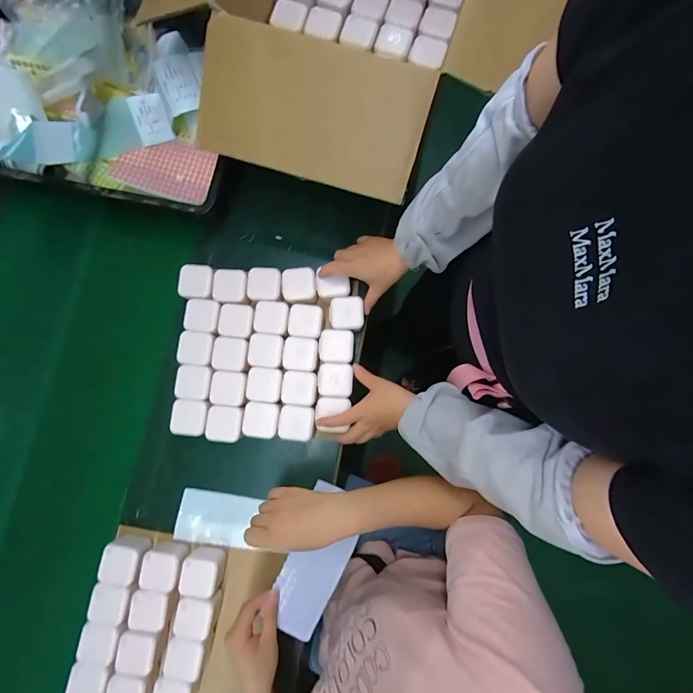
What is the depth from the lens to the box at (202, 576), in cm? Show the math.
Opposite edges: (207, 546), (197, 598)
Real size across the line of sight ~ 8.2 cm
Apparent size = sqrt((207 - 197)**2 + (598 - 546)**2) = 53 px
Focal length ~ 340 px
Distance from the camera = focal length * real size / apparent size = 340 * 8.2 / 53 = 52.6 cm
